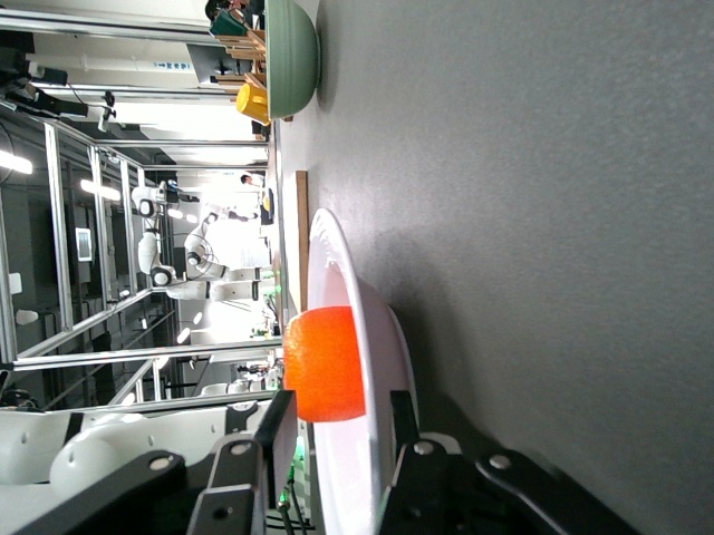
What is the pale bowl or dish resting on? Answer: a grey tabletop
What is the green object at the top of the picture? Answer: a green bowl
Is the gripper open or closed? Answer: The gripper's jaws are apart, around the rim of the pale dish.
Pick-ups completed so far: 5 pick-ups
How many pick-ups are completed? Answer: 5 pick-ups have been completed.
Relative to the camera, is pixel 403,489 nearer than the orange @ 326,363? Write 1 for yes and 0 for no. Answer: 1
